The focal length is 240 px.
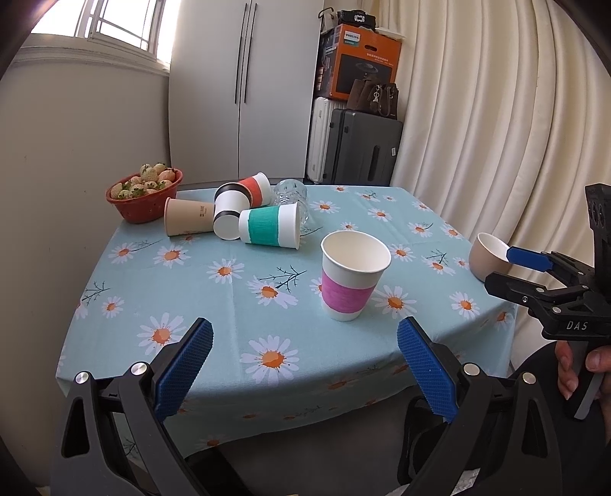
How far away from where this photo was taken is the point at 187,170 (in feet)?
4.836

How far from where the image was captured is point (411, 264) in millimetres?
390

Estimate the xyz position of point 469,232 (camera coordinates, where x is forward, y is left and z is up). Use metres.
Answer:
(0.898, -0.748, 0.108)

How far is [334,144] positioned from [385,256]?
4.213 feet

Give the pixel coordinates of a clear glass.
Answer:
[292, 196]

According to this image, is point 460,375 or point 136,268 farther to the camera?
point 136,268

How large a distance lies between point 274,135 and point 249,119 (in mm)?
216

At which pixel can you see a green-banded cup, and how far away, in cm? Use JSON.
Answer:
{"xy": [271, 227], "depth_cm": 34.9}

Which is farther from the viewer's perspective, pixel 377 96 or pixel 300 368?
pixel 377 96

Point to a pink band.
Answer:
(347, 296)

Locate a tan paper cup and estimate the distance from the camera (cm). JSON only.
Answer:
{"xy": [189, 215], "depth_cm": 36.0}

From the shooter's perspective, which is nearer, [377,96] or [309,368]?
[309,368]

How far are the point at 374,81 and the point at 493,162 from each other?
79.6 centimetres

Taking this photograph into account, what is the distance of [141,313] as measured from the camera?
243 mm

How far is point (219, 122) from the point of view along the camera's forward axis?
1.340m

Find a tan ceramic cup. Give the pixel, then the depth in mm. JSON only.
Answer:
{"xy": [488, 255], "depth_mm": 329}

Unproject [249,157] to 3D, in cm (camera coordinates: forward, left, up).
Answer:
(156.1, 41.6, 70.9)

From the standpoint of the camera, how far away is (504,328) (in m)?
0.377

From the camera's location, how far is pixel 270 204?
49.2 cm

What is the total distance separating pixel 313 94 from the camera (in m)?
1.390

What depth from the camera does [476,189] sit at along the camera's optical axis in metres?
0.842

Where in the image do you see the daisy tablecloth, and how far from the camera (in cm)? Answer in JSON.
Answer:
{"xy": [236, 305], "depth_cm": 28.3}

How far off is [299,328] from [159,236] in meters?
0.313
